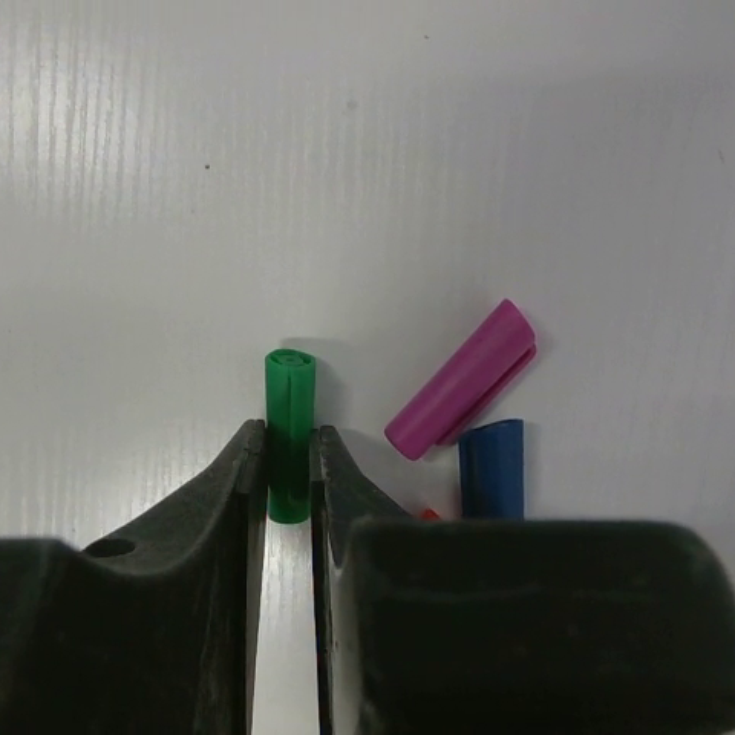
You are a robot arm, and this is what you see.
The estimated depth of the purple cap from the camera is 0.133 m.
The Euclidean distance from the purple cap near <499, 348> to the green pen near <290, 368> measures 0.047 m.
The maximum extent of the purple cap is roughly 0.041 m.
